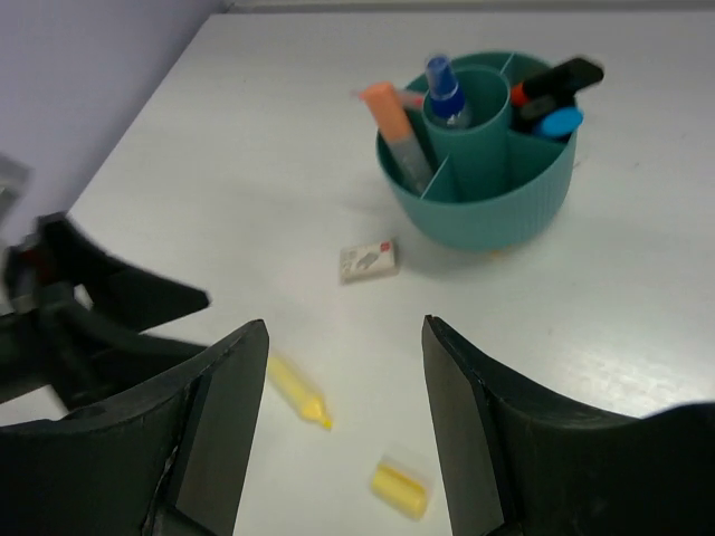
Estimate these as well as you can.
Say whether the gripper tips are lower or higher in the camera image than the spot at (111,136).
lower
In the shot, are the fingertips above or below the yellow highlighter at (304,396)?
above
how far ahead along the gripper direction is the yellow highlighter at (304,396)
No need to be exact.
8 cm
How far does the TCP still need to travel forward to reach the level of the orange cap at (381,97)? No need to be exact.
22 cm
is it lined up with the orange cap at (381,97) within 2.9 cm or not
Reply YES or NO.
NO
